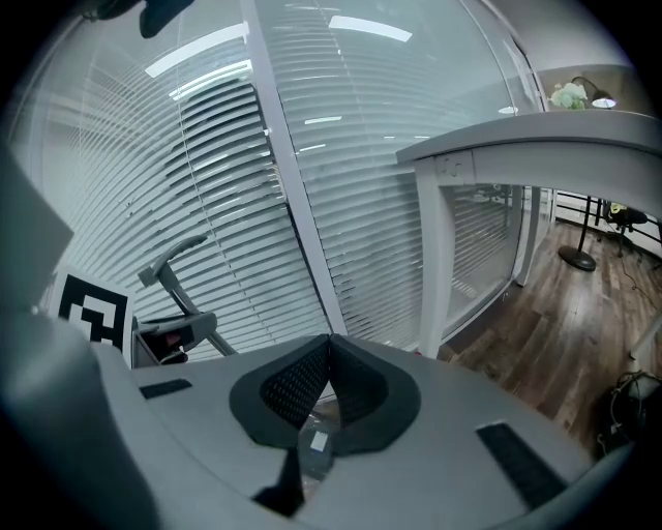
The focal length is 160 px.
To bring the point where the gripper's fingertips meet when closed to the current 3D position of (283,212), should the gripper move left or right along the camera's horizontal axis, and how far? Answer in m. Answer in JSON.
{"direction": "left", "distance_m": 0.084}

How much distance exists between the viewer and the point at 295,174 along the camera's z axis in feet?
0.763

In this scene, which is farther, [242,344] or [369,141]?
[242,344]

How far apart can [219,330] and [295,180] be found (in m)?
0.383

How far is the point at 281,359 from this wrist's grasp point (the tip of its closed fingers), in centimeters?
4.3

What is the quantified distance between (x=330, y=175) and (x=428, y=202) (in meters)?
0.179

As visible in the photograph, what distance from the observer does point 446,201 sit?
209 millimetres

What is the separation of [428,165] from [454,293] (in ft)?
1.475

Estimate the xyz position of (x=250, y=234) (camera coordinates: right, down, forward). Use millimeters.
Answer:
(-155, -51, 273)

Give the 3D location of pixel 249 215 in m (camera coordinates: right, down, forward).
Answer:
(-0.153, -0.084, 0.262)

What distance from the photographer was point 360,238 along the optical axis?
12.51 inches

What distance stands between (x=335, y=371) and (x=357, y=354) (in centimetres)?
3.3

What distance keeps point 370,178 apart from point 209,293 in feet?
1.363

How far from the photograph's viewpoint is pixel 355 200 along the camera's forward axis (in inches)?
11.49

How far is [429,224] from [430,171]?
8.9cm

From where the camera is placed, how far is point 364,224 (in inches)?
12.24

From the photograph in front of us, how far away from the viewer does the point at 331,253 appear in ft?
1.034

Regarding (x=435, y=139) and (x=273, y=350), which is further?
(x=435, y=139)

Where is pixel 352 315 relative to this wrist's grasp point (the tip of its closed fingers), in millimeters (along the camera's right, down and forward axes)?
(55, 83, 275)

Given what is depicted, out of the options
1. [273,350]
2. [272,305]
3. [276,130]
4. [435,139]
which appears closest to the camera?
[273,350]

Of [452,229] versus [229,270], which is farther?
[229,270]

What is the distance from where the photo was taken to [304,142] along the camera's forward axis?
0.234 metres

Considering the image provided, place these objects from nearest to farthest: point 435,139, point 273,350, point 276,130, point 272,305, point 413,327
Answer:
point 273,350 → point 435,139 → point 276,130 → point 272,305 → point 413,327

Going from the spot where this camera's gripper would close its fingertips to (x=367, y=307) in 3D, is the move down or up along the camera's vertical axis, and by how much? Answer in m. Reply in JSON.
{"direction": "down", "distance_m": 0.065}

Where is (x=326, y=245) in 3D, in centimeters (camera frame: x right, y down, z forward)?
(-1.3, -3.1, 30.9)

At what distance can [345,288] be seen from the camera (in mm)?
348

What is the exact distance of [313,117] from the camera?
0.222 metres
